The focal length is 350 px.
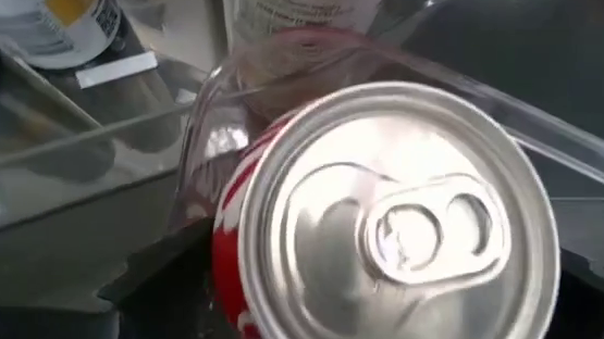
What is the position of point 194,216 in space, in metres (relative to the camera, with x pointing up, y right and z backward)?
(-0.024, -0.055, -0.180)

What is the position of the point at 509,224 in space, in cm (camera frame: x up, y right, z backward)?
(-1.0, 3.9, -6.5)

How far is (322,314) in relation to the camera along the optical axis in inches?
2.32

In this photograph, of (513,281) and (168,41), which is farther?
(168,41)

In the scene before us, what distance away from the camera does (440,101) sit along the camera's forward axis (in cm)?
6.7

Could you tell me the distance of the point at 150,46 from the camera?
195 millimetres

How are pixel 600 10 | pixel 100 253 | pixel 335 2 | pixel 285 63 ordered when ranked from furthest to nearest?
pixel 600 10 > pixel 100 253 > pixel 285 63 > pixel 335 2

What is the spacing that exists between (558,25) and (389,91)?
24.9 cm

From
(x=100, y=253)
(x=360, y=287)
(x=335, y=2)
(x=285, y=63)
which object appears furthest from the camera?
(x=100, y=253)

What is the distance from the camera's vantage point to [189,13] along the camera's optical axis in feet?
0.663

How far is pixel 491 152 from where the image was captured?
67 mm

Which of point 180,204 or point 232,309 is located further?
point 180,204

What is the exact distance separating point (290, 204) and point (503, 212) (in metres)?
0.038

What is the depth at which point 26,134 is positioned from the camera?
0.586 ft

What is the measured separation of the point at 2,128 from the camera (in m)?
0.178

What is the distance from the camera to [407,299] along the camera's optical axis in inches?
2.34

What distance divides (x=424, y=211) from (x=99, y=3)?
0.172 metres

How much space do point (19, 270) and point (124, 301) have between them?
0.152m

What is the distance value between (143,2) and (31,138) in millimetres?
93

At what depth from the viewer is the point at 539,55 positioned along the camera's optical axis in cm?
23.0

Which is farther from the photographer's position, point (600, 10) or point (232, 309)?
point (600, 10)

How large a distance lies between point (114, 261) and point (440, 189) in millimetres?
165

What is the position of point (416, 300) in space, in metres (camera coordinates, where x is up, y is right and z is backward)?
(-0.022, 0.019, -0.059)
